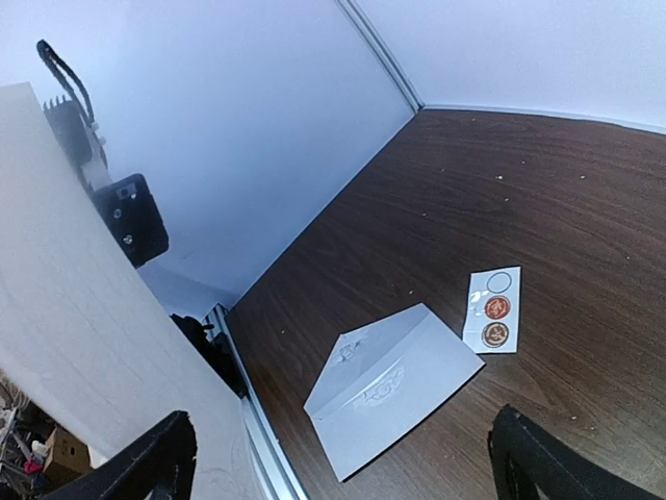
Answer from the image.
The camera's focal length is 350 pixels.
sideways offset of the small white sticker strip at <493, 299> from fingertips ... right 7 in
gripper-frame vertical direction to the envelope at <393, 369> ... down
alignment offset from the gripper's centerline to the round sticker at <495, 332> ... right 7 in; down 6 in
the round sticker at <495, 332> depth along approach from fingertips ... 9 in
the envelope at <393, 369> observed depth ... 17 in
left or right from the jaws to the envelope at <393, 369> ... right
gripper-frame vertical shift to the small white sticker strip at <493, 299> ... down 5 in
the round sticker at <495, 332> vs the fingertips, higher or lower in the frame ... higher
